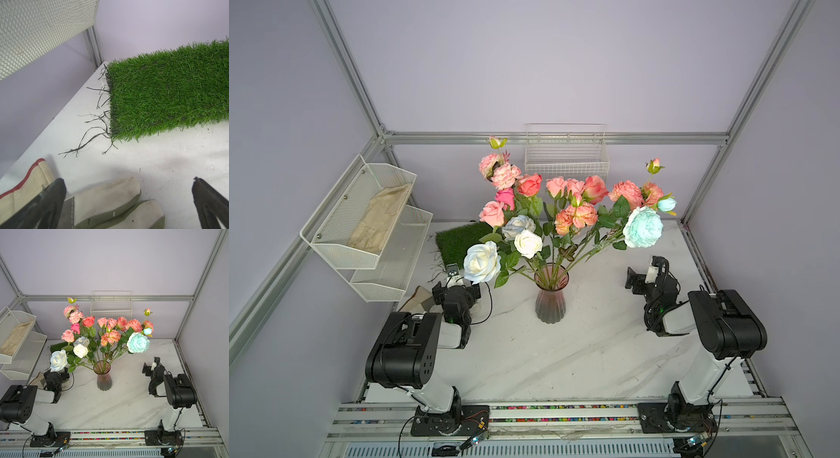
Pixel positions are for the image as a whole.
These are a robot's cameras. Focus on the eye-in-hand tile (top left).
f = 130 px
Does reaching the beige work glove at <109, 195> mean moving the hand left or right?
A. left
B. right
A
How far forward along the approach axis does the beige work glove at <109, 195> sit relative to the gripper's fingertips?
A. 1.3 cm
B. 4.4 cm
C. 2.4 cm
C
